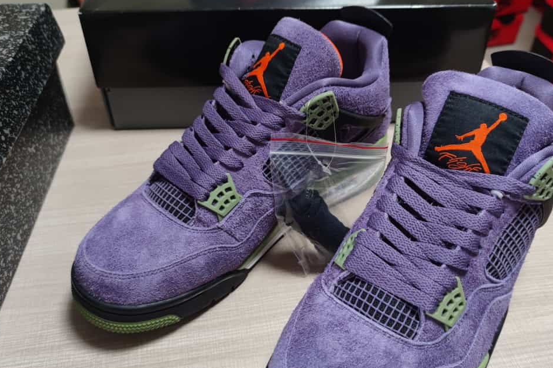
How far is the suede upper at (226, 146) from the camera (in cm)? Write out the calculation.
Opposite edges: (370, 28), (96, 302)
Actual size across the view: about 29.5 cm
Size in the image = sqrt((370 - 96)^2 + (302 - 28)^2) = 387 px
Focal length: about 520 px
Distance from the camera = focal length * actual size / size in the image = 520 * 29.5 / 387 = 39.6 cm
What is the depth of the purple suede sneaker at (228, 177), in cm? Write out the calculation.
Opposite edges: (374, 29), (89, 318)
Actual size across the view: about 31.0 cm
Size in the image = sqrt((374 - 89)^2 + (318 - 29)^2) = 406 px
Distance from the camera = focal length * actual size / size in the image = 520 * 31.0 / 406 = 39.7 cm
